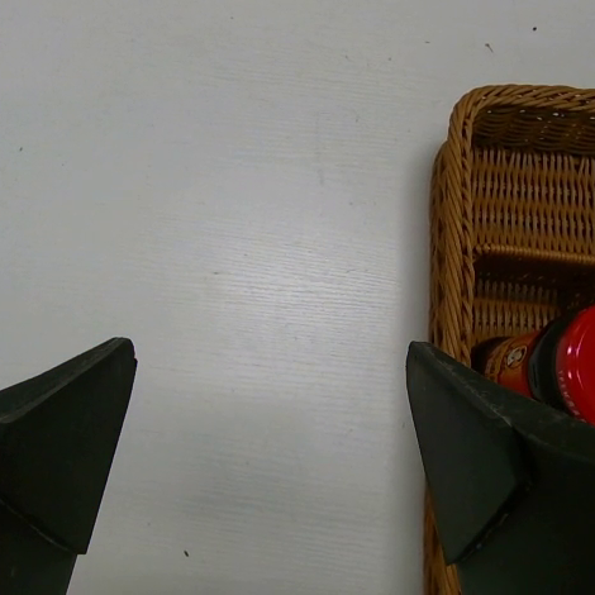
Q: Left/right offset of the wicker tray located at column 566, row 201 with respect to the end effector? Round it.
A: 9 in right
